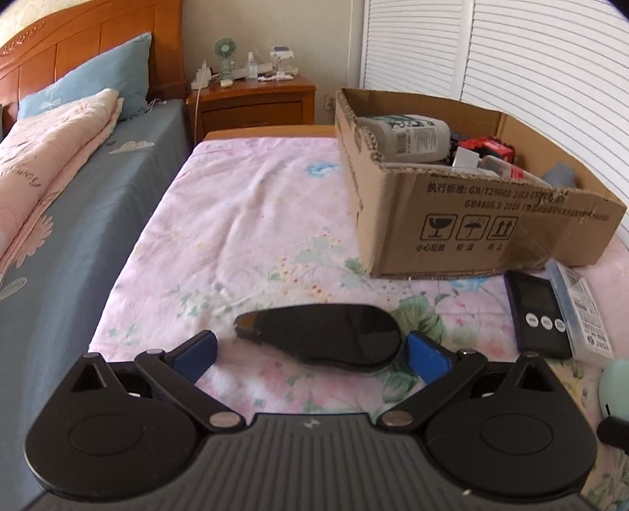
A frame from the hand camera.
Operator: What's the camera's distance to point column 218, row 329 in m? Answer in a sentence.
Robot: Point column 218, row 329 appears at a camera distance of 0.155 m.
Operator: If you measured from the camera, would point column 260, row 41 or point column 93, row 271 be closer? Answer in a sentence.
Robot: Checking point column 260, row 41 against point column 93, row 271, the one with less depth is point column 93, row 271.
Operator: Estimate the distance from the camera to point column 257, row 360. (in m) Answer in a sentence.
Robot: The depth of point column 257, row 360 is 0.143 m.
Operator: what is distance between point column 187, row 263 and point column 257, row 360
(in m) Answer in a sentence.
Robot: In the real scene, point column 187, row 263 and point column 257, row 360 are separated by 0.091 m, point to point.
Operator: In this image, which is closer: point column 187, row 263 or point column 489, row 194? Answer in a sentence.
Robot: In this photo, of point column 187, row 263 and point column 489, row 194, the one closer to the camera is point column 489, row 194.
Operator: In three-dimensional space, how far apart are point column 260, row 41 and point column 93, row 271 in m? Answer in a sentence.
Robot: The real-world distance between point column 260, row 41 and point column 93, row 271 is approximately 1.257 m.
Operator: Give the depth of point column 550, row 318 relative to the camera. (in m) Answer in a sentence.
Robot: The distance between the lens and point column 550, row 318 is 0.144 m.
